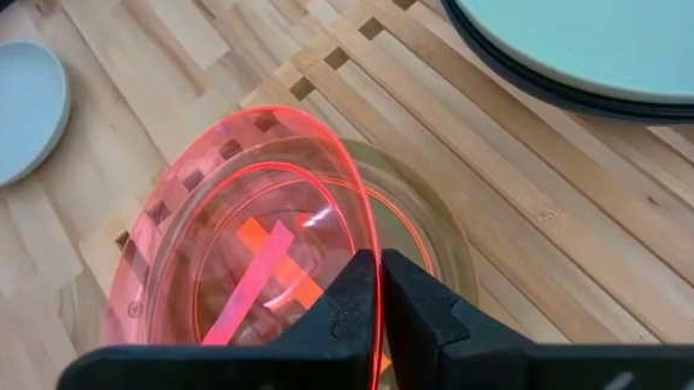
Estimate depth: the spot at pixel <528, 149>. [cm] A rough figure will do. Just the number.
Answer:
19
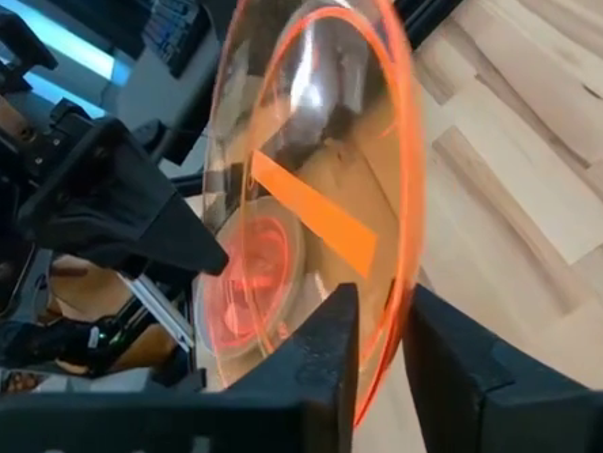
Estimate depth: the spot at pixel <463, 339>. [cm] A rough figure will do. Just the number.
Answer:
7
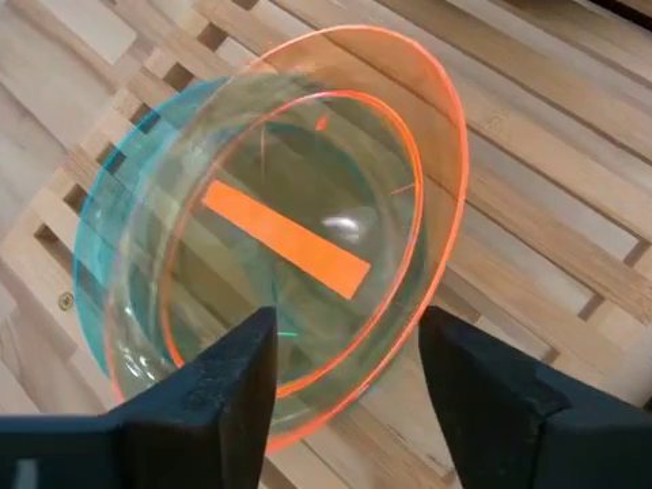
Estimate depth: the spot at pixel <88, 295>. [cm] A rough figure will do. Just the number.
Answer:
20
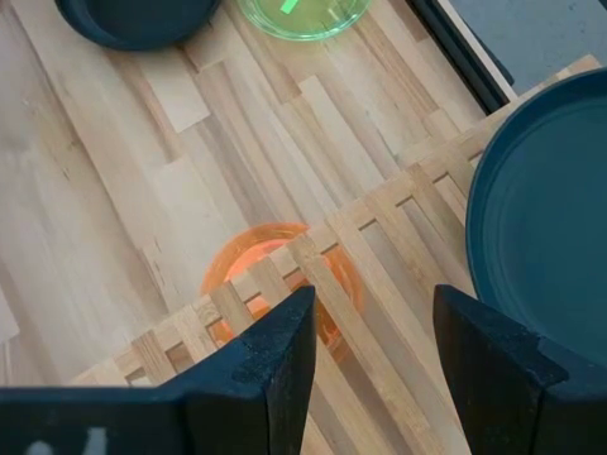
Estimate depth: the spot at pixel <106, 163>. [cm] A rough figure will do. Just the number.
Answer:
46
